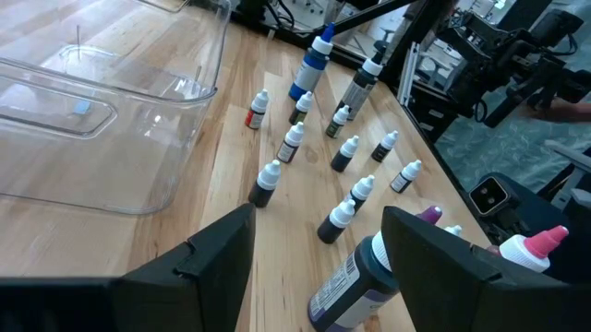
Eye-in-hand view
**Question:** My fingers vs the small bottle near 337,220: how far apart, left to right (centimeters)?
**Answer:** 2.3 centimeters to the right

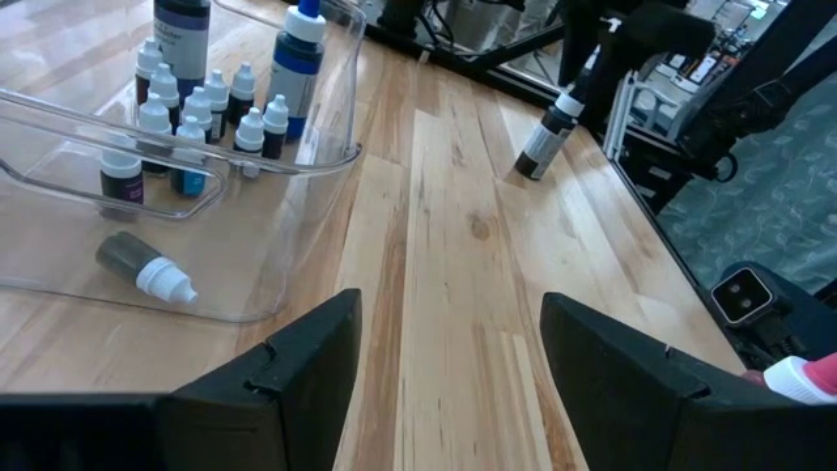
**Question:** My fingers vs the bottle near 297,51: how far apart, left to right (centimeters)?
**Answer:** 10.0 centimeters to the left

